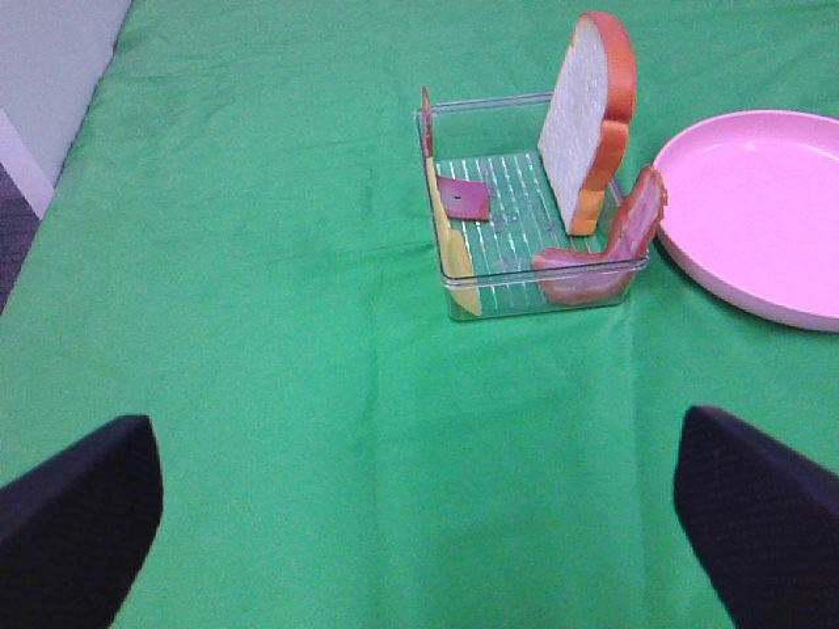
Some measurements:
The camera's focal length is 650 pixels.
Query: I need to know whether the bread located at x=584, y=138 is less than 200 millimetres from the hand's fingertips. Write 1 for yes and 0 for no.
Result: 0
